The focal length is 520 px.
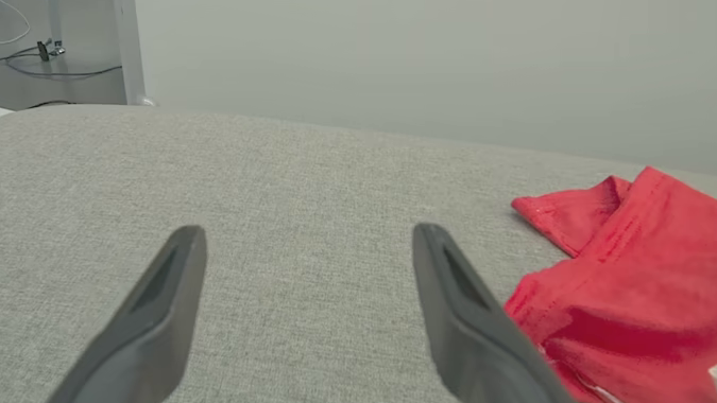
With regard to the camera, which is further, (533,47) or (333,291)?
(533,47)

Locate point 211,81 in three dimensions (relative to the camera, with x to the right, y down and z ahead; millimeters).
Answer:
(-196, -162, 674)

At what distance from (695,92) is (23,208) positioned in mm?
685

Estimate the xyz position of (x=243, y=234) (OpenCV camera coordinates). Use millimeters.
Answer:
(-64, 19, 285)

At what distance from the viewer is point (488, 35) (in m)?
0.611

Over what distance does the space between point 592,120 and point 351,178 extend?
42.6 cm

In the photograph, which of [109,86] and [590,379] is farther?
[109,86]

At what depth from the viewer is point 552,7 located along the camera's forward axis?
589 millimetres

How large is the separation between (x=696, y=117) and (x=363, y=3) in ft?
1.333

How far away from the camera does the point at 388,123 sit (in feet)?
2.241

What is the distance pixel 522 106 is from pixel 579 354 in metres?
0.478

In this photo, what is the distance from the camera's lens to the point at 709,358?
0.748ft

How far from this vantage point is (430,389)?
21.9 centimetres

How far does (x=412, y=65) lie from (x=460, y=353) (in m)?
0.589

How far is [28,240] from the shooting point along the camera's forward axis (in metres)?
0.263

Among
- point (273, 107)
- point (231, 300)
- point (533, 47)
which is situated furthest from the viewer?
point (273, 107)

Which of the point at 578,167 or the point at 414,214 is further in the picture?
the point at 578,167

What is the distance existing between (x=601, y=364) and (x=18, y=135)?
40.7cm

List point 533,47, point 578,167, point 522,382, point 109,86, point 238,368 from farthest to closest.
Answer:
point 109,86 > point 533,47 > point 578,167 > point 238,368 > point 522,382

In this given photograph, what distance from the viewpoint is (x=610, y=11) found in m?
0.587

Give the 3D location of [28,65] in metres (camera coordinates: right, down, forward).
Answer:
(-0.935, -0.392, 1.353)

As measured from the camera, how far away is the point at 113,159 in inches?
13.49

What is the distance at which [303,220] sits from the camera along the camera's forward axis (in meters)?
0.302
